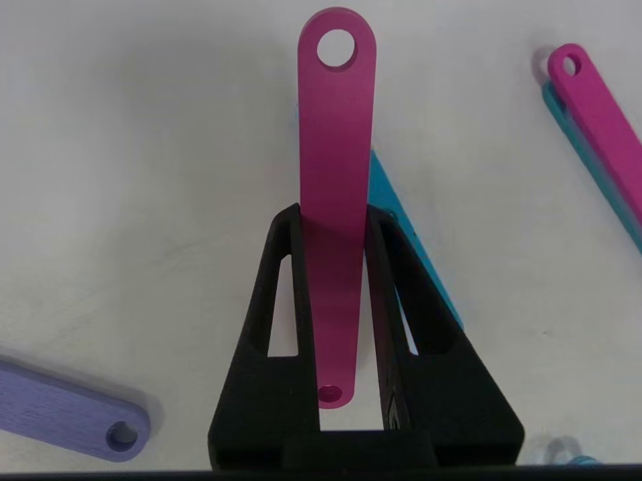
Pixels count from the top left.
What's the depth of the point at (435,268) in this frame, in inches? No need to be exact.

7in

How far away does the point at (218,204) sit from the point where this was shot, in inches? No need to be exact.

6in

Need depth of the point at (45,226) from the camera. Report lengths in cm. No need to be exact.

15cm

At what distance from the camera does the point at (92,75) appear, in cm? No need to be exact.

15cm

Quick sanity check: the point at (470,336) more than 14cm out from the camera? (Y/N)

Y

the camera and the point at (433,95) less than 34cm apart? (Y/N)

Y

